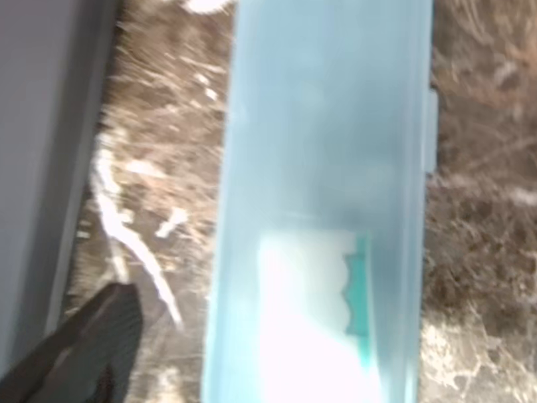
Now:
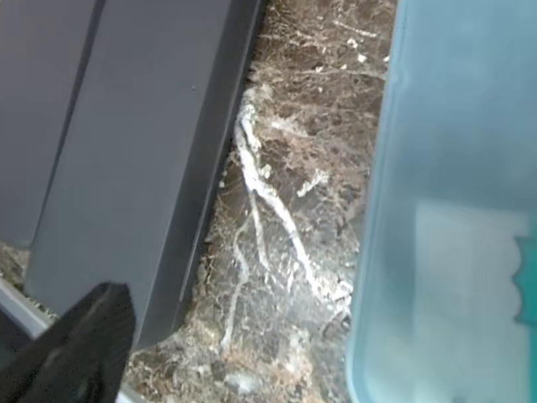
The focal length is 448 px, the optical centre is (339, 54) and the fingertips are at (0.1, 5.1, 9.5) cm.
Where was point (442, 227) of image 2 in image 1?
[281, 253]
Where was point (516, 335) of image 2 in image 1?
[348, 347]
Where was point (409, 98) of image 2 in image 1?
[246, 133]
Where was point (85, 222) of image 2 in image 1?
out of view
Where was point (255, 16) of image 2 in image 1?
[101, 58]
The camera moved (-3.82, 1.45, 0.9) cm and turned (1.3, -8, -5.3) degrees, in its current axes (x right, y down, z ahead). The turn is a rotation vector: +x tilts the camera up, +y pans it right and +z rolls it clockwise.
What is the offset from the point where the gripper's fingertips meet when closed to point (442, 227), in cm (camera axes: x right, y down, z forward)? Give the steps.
Same point in image 1: (281, 253)
Lens distortion: small
Without the rotation = (281, 253) rotated by (-1.3, 8, 5.3) degrees = (325, 260)
Shift in x = 325 - 442 = -117 px
Pixels from centre = 325 - 339 = -14 px
Depth = (focal length * move right - pixels from centre * move ahead) / shift = (448 * (-3.82) - (-14) * 0.9) / (-117) = (-1711.36 - (-12.6)) / (-117) = -1698.76 / (-117) = 14.5 cm
Right of the camera ~ 3.3 cm
Down from the camera ~ 5.2 cm
From the fingertips = (right, down, depth) - fingertips = (3.3, 5.2, 14.5) - (0.1, 5.1, 9.5) = (3.2, 0.1, 5.0) cm
Between the fingers? no
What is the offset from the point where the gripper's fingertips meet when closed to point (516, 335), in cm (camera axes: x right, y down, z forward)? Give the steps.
Same point in image 1: (348, 347)
Lens distortion: small
Without the rotation = (348, 347) rotated by (-1.3, 8, 5.3) degrees = (383, 367)
Shift in x = 383 - 516 = -133 px
Pixels from centre = 383 - 339 = 44 px
Depth = (focal length * move right - pixels from centre * move ahead) / shift = (448 * (-3.82) - 44 * 0.9) / (-133) = (-1711.36 - 39.6) / (-133) = -1750.96 / (-133) = 13.2 cm
Right of the camera ~ 5.3 cm
Down from the camera ~ 7.7 cm
From the fingertips = (right, down, depth) - fingertips = (5.3, 7.7, 13.2) - (0.1, 5.1, 9.5) = (5.2, 2.6, 3.7) cm
Between the fingers? no
